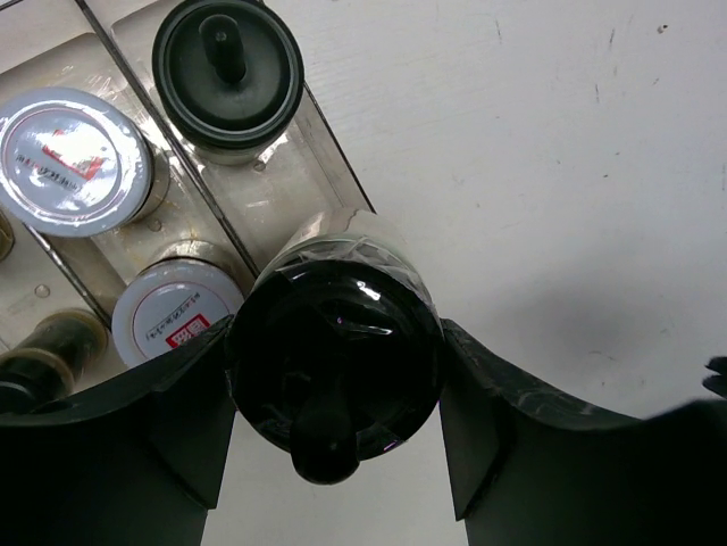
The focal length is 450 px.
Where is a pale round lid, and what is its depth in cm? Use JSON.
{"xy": [76, 170], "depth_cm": 18.4}
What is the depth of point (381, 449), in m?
0.131
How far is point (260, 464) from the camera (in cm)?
34.1
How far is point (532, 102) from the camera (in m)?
0.350
